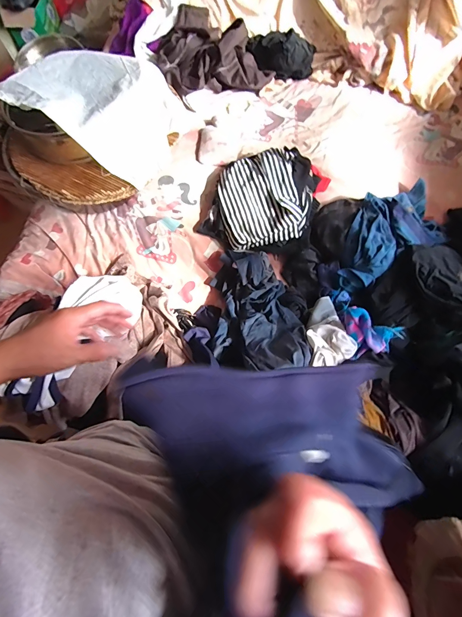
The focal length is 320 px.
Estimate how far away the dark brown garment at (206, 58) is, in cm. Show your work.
Edge pixels: (161, 72), (272, 73)
Actual size ≈ 41.0 cm
Size in pixels = √((272 − 161)² + (73 − 72)²) = 111 px
Distance from the camera = focal length × actual size ÷ size in pixels = 320 × 41.0 ÷ 111 = 118.2 cm
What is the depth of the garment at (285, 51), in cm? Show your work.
Edge pixels: (246, 49), (316, 49)
Actual size ≈ 26.3 cm
Size in pixels = 316 − 246 = 70 px
Distance from the camera = focal length × actual size ÷ size in pixels = 320 × 26.3 ÷ 70 = 120.2 cm
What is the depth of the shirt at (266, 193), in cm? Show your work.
Edge pixels: (268, 149), (268, 248)
Actual size ≈ 29.4 cm
Size in pixels = 248 − 149 = 99 px
Distance from the camera = focal length × actual size ÷ size in pixels = 320 × 29.4 ÷ 99 = 95.0 cm
